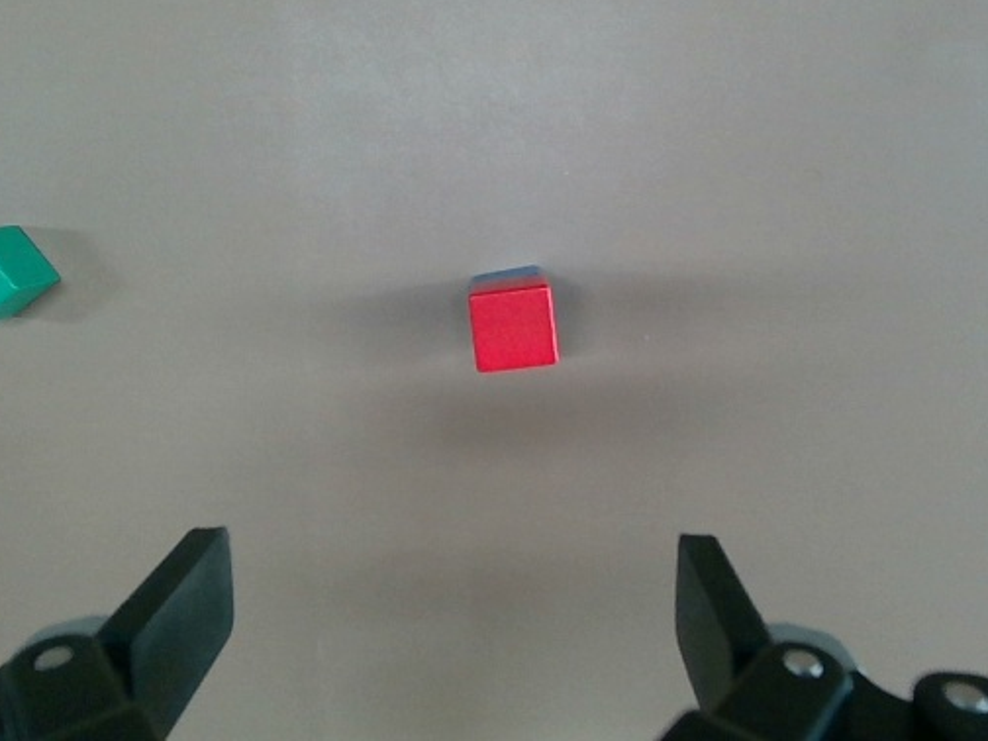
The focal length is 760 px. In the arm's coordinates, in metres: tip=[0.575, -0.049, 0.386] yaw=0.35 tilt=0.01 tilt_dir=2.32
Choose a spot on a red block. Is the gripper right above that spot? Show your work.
Red block: pixel (512, 304)
Where the gripper would land: (489, 321)
Offset right in the image ≈ 0.014 m
Offset up in the image ≈ 0.010 m
Image right, in the arm's axes = (cos(yaw), sin(yaw)) = (cos(0.35), sin(0.35)) = (0.939, 0.343)
Image up, in the arm's axes = (-sin(yaw), cos(yaw)) = (-0.343, 0.939)
Move = offset right · image right + offset up · image up = 0.014 · (0.939, 0.343) + 0.010 · (-0.343, 0.939) = (0.010, 0.014) m
Target = tip + move = (0.575, -0.049) + (0.010, 0.014) = (0.585, -0.035) m
Length of the move = √(0.010² + 0.014²) = 0.017 m
Lined up (within 0.02 m)? 0.017 < 0.02, so yes
